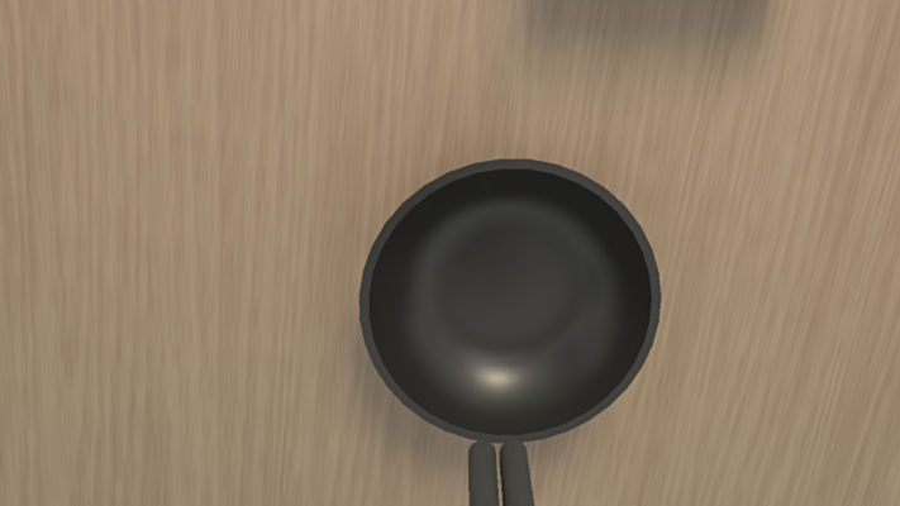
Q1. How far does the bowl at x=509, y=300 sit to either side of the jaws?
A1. right: 0.7 centimeters

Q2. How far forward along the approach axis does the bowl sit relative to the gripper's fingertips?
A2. ~6.5 centimeters

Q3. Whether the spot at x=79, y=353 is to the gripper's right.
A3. nope

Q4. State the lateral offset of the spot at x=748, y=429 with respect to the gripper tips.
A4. right: 9.8 centimeters

